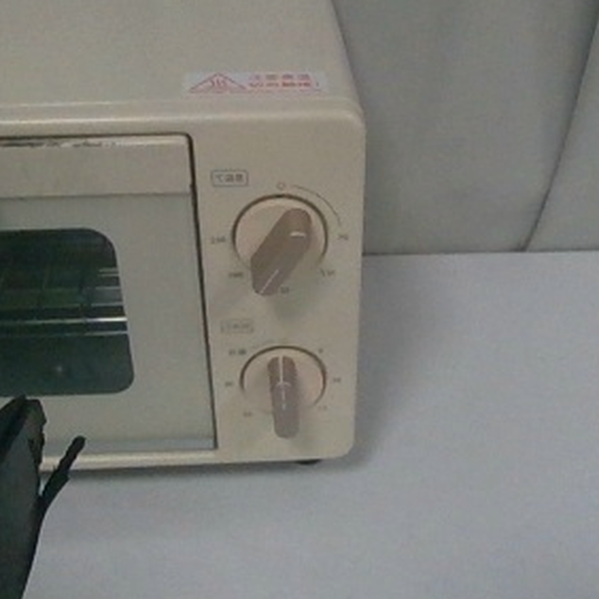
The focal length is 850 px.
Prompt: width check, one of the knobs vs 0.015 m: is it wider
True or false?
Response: true

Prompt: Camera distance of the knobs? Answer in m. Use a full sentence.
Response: The knobs lie at roughly 0.32 m from the camera.

